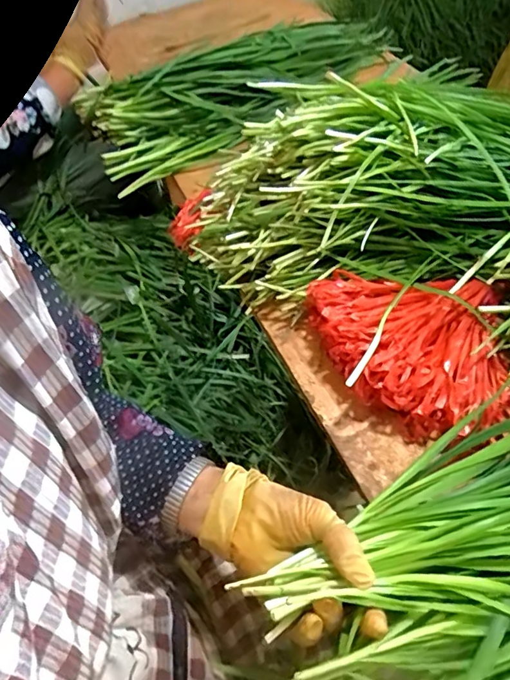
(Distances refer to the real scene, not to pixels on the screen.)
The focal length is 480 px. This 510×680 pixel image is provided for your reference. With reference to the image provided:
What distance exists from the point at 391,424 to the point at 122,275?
555 mm

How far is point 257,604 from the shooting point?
0.44m

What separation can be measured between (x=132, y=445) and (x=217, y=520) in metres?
0.10

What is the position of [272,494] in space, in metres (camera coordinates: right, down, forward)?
(0.013, 0.110, 0.339)

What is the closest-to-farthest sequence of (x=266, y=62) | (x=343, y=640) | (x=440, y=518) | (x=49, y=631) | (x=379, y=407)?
(x=49, y=631), (x=343, y=640), (x=440, y=518), (x=379, y=407), (x=266, y=62)

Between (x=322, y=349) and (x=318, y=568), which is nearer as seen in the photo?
(x=318, y=568)

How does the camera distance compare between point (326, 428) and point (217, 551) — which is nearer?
point (217, 551)

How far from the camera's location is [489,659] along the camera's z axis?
11.19 inches

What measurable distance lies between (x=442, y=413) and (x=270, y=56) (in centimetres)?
66.1

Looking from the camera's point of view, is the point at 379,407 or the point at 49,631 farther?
the point at 379,407

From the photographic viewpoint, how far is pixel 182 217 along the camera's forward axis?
0.63 meters

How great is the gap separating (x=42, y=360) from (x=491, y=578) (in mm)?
288

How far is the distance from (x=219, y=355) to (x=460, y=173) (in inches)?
19.91

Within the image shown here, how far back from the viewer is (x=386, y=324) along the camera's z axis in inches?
17.52

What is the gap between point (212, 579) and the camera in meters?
0.46

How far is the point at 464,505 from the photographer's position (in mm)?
334

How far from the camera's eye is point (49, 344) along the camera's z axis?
246 millimetres

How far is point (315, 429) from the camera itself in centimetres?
98.0

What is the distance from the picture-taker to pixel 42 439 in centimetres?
24.9

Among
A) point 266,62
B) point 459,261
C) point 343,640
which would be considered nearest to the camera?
point 343,640

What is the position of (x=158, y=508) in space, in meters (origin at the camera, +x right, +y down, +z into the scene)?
(-0.072, 0.126, 0.359)

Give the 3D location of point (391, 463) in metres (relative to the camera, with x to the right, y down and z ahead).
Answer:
(0.118, 0.107, 0.414)

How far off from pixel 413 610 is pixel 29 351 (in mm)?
270
